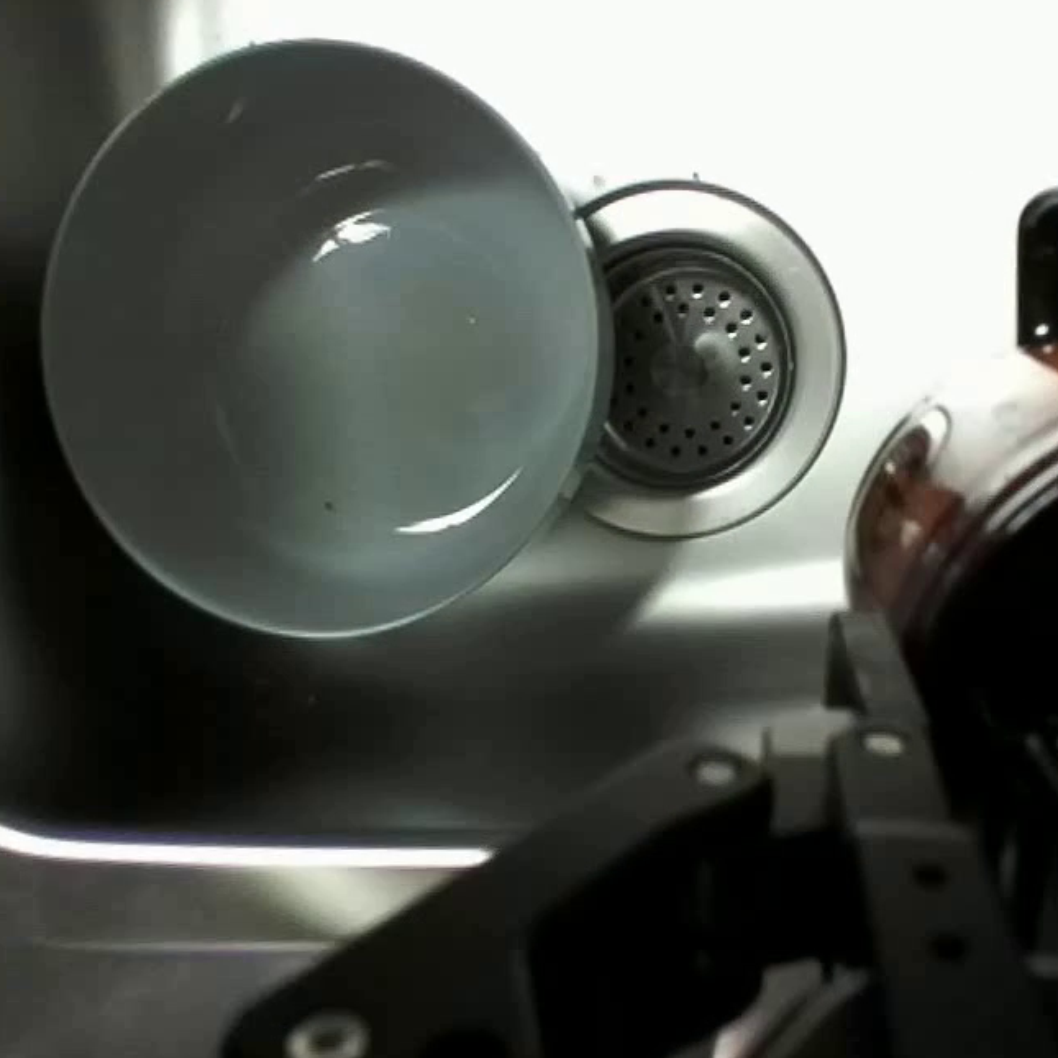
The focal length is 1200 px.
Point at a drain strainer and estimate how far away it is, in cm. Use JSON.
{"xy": [702, 379], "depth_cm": 40.8}
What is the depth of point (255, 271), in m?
0.427
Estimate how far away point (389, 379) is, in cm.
42.7
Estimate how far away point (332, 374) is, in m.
0.431
